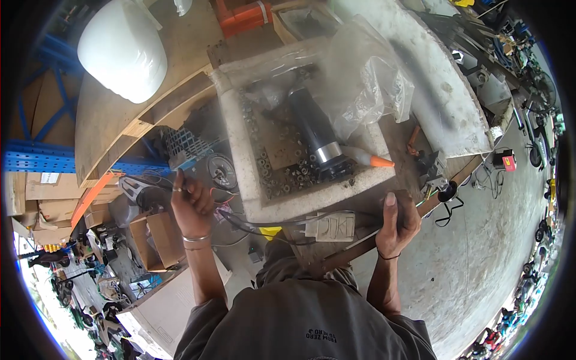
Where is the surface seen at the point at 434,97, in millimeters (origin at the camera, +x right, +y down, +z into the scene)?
(253, -141, 222)

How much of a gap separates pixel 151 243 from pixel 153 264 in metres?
0.237

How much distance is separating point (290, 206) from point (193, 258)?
9.62 inches

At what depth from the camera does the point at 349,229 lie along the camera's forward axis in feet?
0.913

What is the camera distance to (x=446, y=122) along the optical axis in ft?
0.738

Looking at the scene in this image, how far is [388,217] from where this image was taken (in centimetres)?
24.2

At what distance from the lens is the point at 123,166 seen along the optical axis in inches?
32.66

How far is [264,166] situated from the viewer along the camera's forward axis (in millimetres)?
280

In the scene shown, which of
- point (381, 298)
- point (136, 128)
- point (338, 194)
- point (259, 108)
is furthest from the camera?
point (136, 128)

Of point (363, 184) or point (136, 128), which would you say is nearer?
point (363, 184)

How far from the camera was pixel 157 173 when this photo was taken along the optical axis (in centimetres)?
119.8

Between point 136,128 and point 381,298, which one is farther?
point 136,128

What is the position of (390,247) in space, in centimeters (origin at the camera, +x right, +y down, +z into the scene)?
(16.1, 10.8, 24.7)

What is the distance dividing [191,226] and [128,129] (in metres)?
0.431

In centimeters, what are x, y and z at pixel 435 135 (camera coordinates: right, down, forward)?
(28.5, -8.5, 26.9)

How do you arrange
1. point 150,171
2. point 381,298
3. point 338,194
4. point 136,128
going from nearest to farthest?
point 338,194
point 381,298
point 136,128
point 150,171

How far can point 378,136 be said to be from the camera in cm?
22.1

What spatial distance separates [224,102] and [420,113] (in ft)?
1.160

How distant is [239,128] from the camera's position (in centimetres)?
22.4

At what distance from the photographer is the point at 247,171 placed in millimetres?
221

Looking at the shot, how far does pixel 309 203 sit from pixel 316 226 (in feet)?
0.274

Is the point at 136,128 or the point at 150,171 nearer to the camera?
the point at 136,128

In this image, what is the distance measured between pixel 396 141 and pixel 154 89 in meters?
0.608
